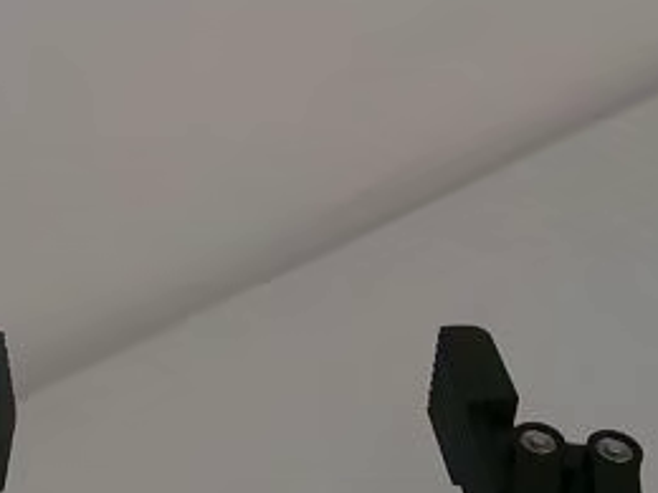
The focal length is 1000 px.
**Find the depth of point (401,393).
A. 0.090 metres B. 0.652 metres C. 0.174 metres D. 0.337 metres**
D.

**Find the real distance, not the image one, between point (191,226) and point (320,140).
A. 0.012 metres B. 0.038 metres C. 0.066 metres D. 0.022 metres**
C.

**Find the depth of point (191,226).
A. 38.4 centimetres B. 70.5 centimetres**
A.

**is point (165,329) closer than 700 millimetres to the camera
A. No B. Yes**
B.

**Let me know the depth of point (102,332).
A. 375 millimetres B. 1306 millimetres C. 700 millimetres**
A.

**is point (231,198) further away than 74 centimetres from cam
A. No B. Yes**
A.

